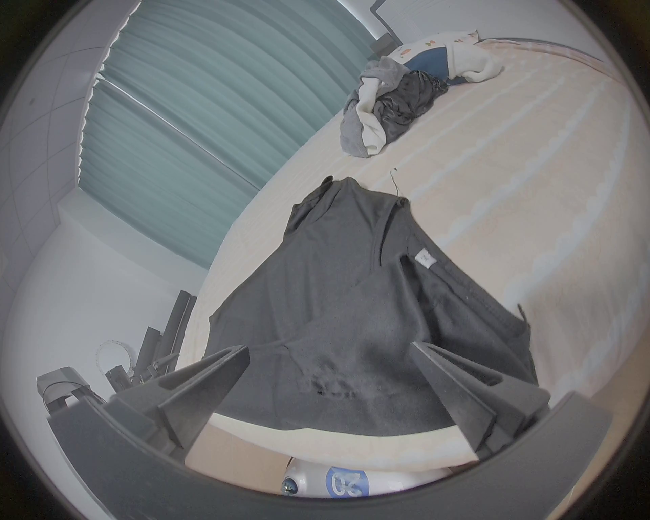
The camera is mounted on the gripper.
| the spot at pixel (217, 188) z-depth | 60.1 in |
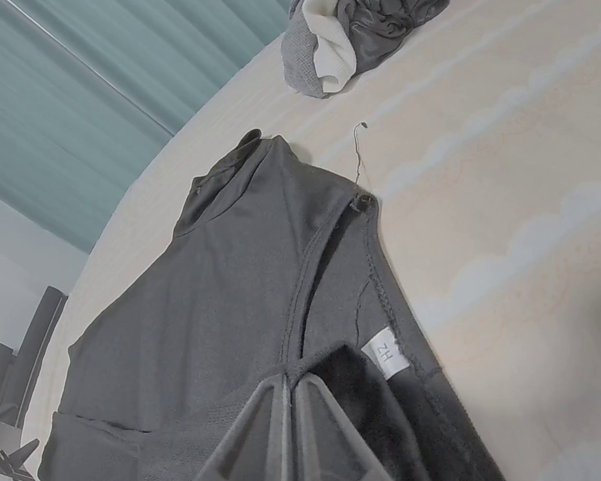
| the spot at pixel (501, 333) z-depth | 3.2 in |
